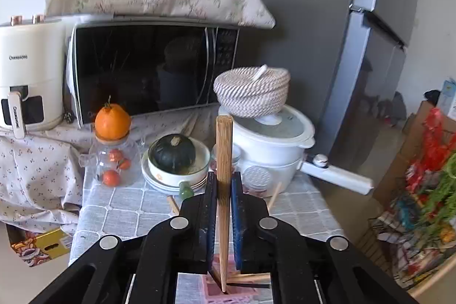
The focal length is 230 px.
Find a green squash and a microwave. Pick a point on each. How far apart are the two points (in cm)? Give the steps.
Green squash: at (171, 152), depth ≈ 50.4 cm
Microwave: at (144, 64), depth ≈ 52.4 cm
Difference in the image plane ≈ 22.5 cm
Depth difference = 52.4 - 50.4 = 2.0 cm
Straight-line distance = √(difference in the image plane² + depth difference²) = √(22.5² + 2.0²) = 22.6 cm
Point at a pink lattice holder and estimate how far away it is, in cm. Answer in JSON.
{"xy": [216, 302], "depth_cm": 25.4}
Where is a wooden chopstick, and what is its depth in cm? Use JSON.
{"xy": [224, 123], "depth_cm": 10.9}
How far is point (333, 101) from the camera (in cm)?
62.4
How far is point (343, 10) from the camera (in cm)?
52.7
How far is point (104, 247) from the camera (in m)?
0.063
